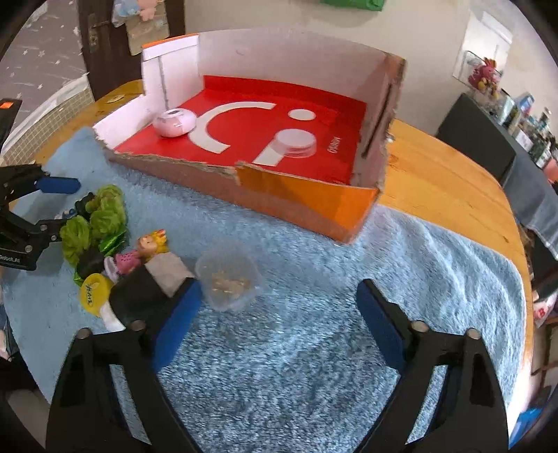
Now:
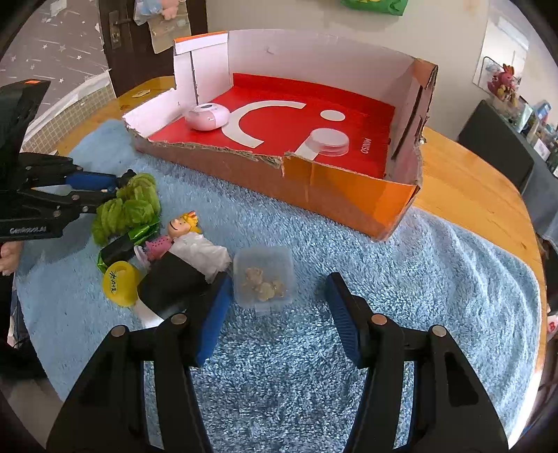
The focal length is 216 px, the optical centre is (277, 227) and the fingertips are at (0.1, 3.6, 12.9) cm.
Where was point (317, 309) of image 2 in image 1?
[278, 316]
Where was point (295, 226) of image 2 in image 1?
[257, 233]
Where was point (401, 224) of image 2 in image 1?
[368, 225]
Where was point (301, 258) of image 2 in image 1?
[262, 265]
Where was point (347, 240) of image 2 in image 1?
[309, 245]
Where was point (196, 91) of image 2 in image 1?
[166, 96]
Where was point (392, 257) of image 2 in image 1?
[358, 260]
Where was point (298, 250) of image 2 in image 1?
[259, 256]
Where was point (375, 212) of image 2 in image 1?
[337, 217]
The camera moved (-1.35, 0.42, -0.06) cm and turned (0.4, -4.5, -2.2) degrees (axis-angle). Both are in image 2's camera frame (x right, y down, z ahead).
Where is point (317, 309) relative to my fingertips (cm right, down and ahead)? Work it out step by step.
Match in image 1: (278, 316)
Lens distortion: too large to triangulate
Depth ≈ 11.0 cm
Right of the camera ≈ 2.2 cm
Down from the camera ≈ 4.5 cm
From the fingertips = (right, down, depth) - fingertips = (2.2, 4.5, 11.0) - (0.1, 3.6, 12.9) = (2.1, 0.9, -1.9) cm
Would the fingertips close on that exact spot? maybe
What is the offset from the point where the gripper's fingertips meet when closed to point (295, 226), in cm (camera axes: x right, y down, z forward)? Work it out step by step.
Match in image 1: (257, 233)
Lens distortion: small
With the camera's turn undone = (257, 233) rotated by (-0.4, 4.5, 2.2) degrees = (274, 234)
Parallax in x = 274 - 295 = -21 px
Pixels from centre = 274 - 277 = -3 px
Depth = (focal length * move right - pixels from centre * move ahead) / parallax = (216 * (-1.35) - (-3) * (-0.06)) / (-21) = (-291.6 - 0.18) / (-21) = -291.78 / (-21) = 13.9 cm
Right of the camera = (x - centre x) * depth / focal length = (295 - 277) * 13.9 / 216 = 1.2 cm
Down from the camera = (y - centre y) * depth / focal length = (226 - 227) * 13.9 / 216 = -0.1 cm
From the fingertips = (right, down, depth) - fingertips = (1.2, -0.1, 13.9) - (0.1, 3.6, 12.9) = (1.1, -3.7, 1.0) cm
Would the fingertips close on that exact spot? no
